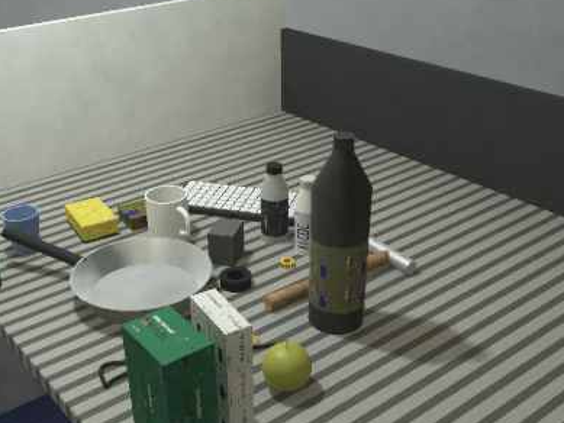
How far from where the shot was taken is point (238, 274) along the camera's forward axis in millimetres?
1262

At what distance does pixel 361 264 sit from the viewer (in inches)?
42.53

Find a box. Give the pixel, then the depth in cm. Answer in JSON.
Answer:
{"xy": [173, 390], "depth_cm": 79.6}

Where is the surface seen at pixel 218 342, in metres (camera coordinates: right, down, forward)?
(-0.078, 0.160, 0.867)

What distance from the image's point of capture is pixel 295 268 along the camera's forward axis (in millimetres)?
1299

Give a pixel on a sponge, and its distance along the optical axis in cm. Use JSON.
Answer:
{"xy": [92, 220], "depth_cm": 138.4}

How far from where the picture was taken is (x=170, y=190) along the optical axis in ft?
4.647

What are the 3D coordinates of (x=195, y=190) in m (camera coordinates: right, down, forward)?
(-0.190, -0.045, 1.559)

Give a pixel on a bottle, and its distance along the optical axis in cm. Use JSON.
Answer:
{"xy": [339, 241], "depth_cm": 104.7}

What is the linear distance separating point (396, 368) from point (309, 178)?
1.298ft

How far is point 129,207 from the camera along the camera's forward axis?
146.0cm

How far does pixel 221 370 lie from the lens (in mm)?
882

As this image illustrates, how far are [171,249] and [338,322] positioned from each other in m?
0.361

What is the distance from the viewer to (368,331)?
3.710ft

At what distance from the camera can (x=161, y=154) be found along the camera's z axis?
1791 millimetres

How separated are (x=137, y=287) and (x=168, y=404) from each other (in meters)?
0.460
